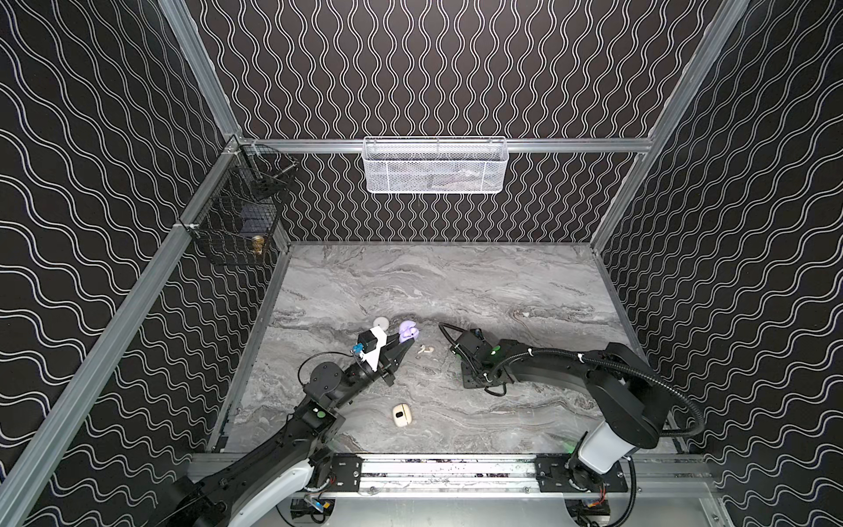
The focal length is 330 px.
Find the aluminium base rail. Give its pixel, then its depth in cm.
(384, 476), 77.0 cm
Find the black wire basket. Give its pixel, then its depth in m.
(239, 210), 0.946 m
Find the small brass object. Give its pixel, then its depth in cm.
(257, 240), 83.2 cm
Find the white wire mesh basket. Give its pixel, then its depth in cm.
(423, 165), 103.9 cm
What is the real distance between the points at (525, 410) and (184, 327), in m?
0.854
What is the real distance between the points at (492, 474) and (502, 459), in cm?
4.1
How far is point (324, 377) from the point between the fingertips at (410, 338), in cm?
20.6
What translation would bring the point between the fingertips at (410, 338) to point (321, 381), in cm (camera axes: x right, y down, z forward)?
-15.3, 5.1, -13.8
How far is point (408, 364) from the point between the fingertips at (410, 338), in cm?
23.7
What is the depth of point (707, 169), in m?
0.774
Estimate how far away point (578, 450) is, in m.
0.659
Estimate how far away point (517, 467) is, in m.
0.772
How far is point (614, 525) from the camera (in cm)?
69.1
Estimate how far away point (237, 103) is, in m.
0.873
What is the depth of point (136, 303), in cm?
58.7
